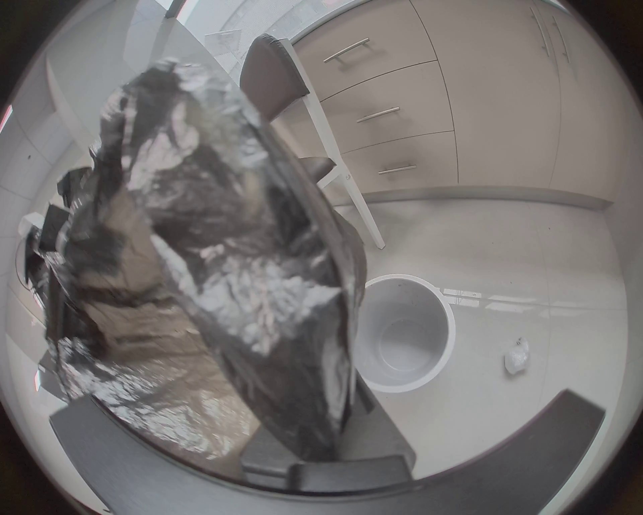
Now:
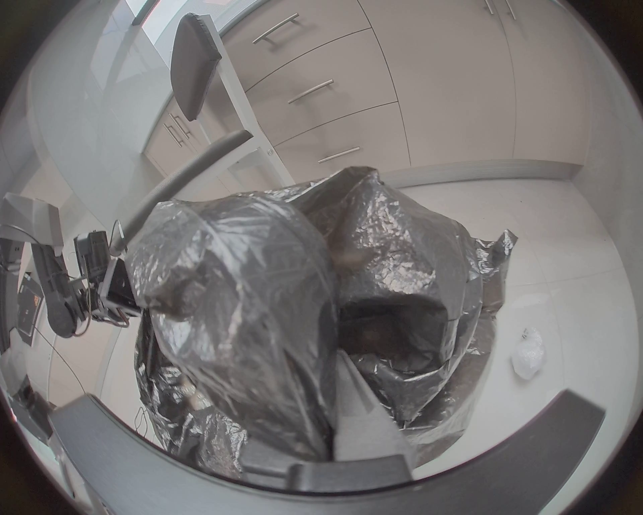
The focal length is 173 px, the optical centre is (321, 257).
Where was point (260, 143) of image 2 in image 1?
[341, 170]
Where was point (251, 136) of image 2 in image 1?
[334, 164]
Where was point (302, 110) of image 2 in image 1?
[368, 128]
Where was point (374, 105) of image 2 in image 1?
[433, 131]
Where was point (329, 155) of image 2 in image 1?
[388, 167]
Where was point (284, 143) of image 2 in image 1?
[348, 153]
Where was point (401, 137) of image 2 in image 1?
[453, 160]
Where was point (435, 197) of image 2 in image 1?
[476, 213]
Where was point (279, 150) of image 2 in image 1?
[343, 158]
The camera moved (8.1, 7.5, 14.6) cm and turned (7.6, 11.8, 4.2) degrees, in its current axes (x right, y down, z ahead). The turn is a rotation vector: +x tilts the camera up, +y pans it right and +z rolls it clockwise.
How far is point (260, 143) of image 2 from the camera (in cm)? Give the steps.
Match in image 1: (341, 170)
Lens distortion: too large to triangulate
Estimated depth ≈ 33.2 cm
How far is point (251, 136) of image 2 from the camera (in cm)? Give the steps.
Match in image 1: (334, 164)
Lens distortion: too large to triangulate
Estimated depth ≈ 31.3 cm
